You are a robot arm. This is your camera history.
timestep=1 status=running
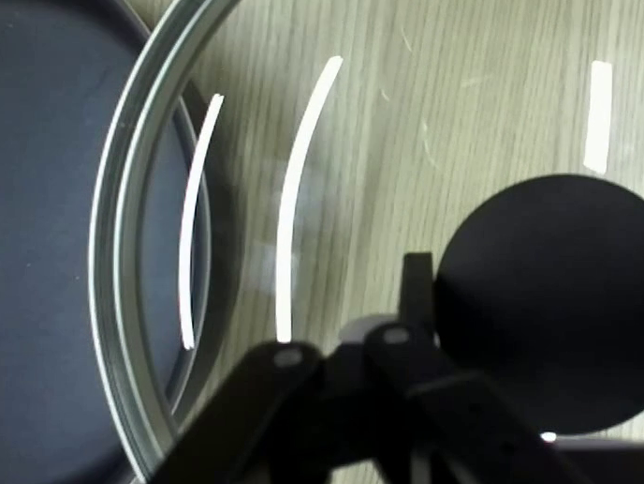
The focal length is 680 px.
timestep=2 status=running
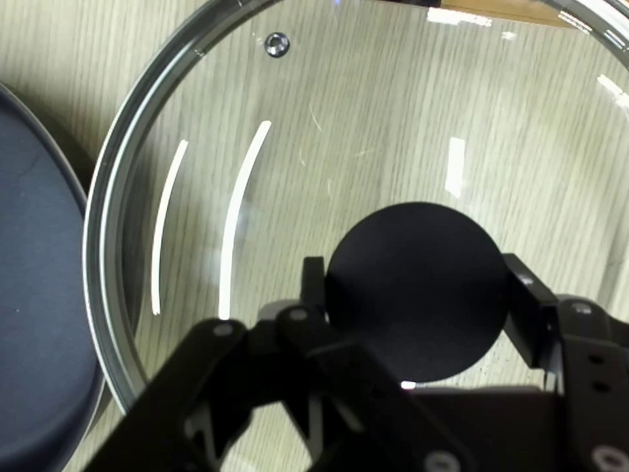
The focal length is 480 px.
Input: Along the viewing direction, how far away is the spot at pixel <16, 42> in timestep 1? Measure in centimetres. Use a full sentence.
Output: The spot at pixel <16, 42> in timestep 1 sits about 34.9 cm away.
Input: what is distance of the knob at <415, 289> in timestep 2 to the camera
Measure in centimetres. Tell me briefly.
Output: Looks like 14.7 cm.
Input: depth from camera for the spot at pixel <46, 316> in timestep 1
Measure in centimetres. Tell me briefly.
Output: 34.9 cm or so.
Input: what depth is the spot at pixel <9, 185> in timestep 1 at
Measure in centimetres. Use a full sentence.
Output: The camera is 35.4 cm from the spot at pixel <9, 185> in timestep 1.
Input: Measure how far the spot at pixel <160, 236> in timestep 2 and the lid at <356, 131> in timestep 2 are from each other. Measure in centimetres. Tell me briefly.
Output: approx 13.5 cm
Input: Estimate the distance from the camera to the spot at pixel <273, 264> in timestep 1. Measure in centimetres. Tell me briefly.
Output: Maybe 31.8 cm.
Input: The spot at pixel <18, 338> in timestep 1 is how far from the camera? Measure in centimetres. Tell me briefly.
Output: Roughly 35.4 cm from the viewpoint.
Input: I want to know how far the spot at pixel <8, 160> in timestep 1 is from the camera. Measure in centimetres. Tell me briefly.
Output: Close to 35.4 cm.
